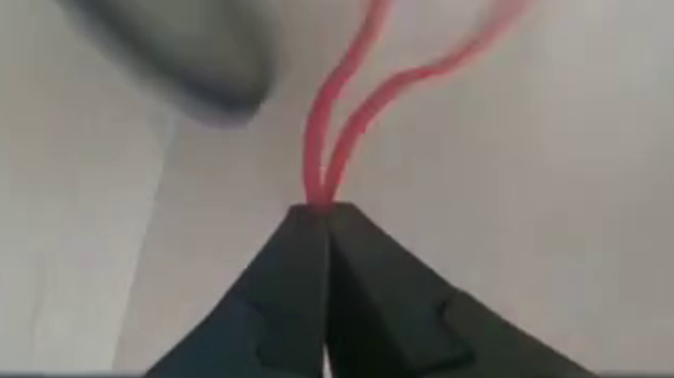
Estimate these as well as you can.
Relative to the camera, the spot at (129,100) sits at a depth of 12.1 cm.
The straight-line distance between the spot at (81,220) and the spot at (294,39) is 5.3 cm.
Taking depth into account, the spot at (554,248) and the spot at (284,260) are 7.3 cm apart.
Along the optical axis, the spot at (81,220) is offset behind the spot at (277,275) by 4.4 cm.
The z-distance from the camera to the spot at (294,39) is 12.2 cm.
